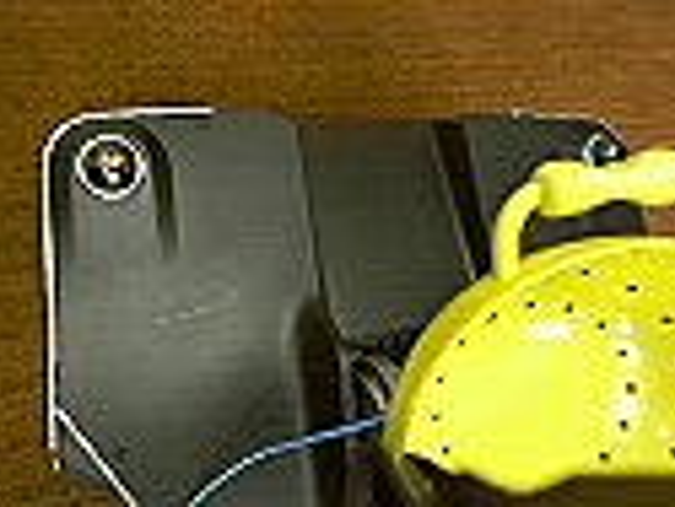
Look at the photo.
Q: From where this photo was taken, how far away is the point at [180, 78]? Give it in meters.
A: around 0.56 meters
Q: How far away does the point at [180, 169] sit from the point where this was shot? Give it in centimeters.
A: around 43 centimeters
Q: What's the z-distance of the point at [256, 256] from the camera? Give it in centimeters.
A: around 43 centimeters
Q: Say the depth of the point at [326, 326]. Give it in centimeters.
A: around 42 centimeters
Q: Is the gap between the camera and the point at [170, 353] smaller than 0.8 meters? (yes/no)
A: yes
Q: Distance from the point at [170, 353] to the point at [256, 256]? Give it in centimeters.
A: around 11 centimeters
